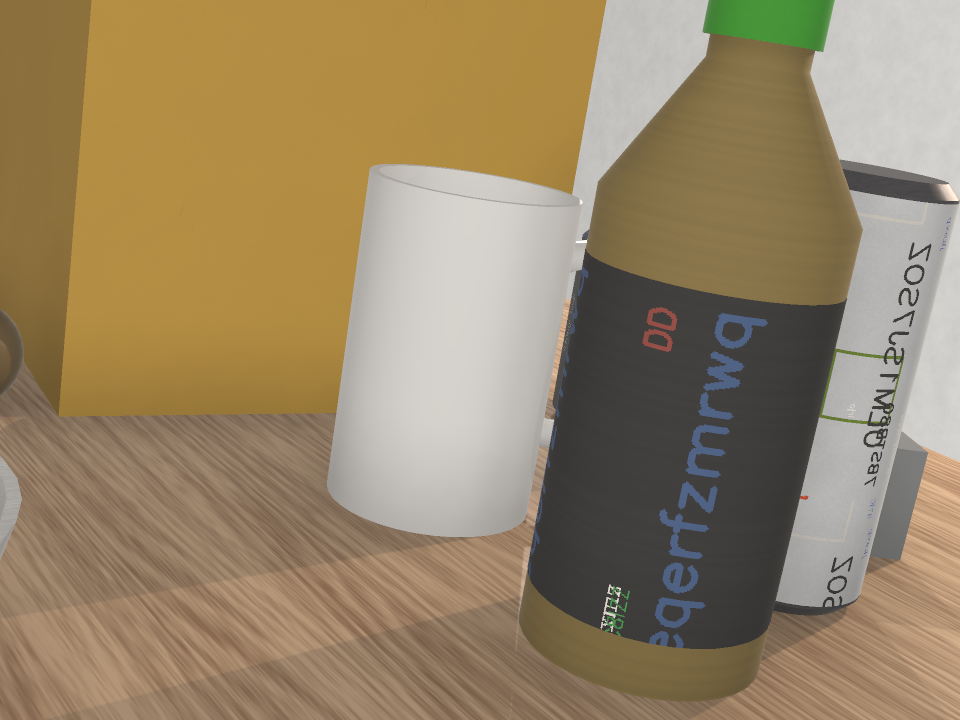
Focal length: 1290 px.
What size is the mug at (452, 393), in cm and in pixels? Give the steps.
Real size ≈ 12.6 cm
Endpoints: (433, 535), (482, 173)
Size in pixels = √((482 − 433)² + (535 − 173)²) = 365 px
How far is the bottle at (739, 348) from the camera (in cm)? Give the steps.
Real size ≈ 6.5 cm
Endpoints: (573, 317), (830, 366)
Size in pixels = √((830 − 573)² + (366 − 317)²) = 262 px
Distance from the camera = focal length × real size ÷ size in pixels = 1290 × 6.5 ÷ 262 = 32.0 cm
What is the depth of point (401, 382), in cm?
39.9
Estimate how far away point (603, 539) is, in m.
0.324
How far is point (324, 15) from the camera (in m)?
0.462
